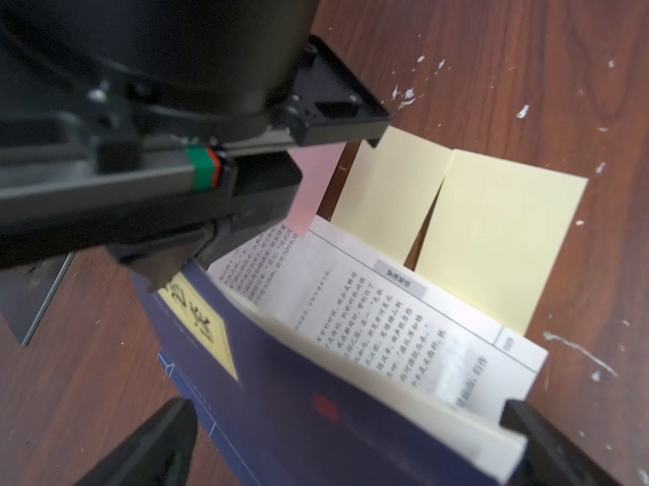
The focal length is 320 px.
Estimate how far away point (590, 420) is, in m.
0.118
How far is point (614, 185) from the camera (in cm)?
13.7
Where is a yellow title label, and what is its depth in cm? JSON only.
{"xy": [203, 322], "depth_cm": 11.0}
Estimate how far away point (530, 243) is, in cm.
14.4
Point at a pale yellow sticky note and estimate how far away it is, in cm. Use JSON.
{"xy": [506, 206], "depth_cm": 15.3}
